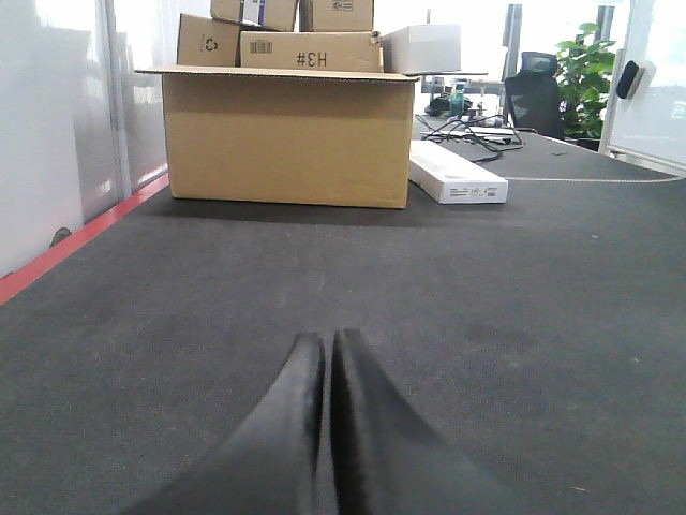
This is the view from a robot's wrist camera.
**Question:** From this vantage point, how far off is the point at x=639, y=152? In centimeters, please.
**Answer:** Approximately 159.2 centimeters.

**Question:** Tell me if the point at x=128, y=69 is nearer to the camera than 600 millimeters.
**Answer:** No.

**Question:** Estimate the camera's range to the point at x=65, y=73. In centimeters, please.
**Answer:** I'd say 83.4 centimeters.

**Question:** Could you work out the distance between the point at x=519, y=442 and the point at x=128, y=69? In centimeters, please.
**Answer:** 99.9 centimeters

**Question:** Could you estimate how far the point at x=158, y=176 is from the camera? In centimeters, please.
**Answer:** It's roughly 126.2 centimeters from the lens.

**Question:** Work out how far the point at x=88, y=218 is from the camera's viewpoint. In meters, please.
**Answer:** About 0.916 meters from the camera.

